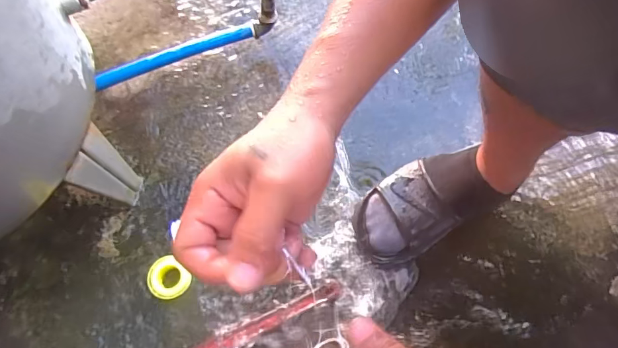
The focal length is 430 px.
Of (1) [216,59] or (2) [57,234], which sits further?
(1) [216,59]

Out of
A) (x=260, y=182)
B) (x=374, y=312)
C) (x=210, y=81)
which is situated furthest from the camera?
(x=210, y=81)

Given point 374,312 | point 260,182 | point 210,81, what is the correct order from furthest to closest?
point 210,81, point 374,312, point 260,182

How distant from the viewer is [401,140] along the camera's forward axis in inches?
25.21

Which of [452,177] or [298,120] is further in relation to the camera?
[452,177]

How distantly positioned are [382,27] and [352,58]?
0.034 metres

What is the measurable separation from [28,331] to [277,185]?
1.613 feet

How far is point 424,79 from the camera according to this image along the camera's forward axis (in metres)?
0.674

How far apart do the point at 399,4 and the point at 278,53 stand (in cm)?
42.4

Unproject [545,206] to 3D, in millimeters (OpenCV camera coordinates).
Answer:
(335, 45, 609)

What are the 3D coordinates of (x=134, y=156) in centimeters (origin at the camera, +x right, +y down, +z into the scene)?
(-25.8, -2.6, 63.4)

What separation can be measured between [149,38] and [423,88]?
457mm

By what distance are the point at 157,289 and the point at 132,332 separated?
0.213ft

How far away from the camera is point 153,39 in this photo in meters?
0.717

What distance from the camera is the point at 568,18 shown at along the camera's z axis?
0.229 metres

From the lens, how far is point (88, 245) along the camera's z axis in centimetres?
58.0

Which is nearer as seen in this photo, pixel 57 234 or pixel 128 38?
pixel 57 234

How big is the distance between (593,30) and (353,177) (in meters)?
0.412

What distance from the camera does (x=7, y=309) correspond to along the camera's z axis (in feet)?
1.797

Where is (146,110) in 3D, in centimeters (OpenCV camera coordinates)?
(-24.9, -9.7, 66.0)

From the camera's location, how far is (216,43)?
0.638 metres

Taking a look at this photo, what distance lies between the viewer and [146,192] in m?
0.612

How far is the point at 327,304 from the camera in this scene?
53.8cm
